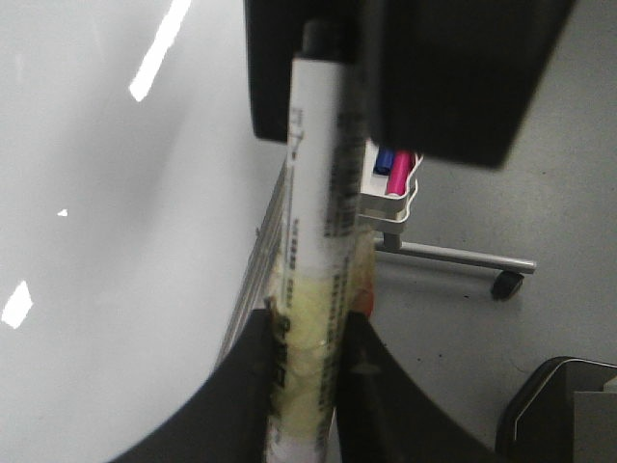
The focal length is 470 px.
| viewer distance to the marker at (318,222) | 8.7 cm. |
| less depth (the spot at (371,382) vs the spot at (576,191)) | The spot at (371,382). |
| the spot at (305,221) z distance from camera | 8.8 cm. |
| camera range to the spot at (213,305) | 21.3 cm. |
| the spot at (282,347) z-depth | 9.8 cm. |
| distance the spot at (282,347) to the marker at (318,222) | 2.9 cm. |
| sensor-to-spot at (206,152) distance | 24.2 cm. |
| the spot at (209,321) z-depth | 20.8 cm. |
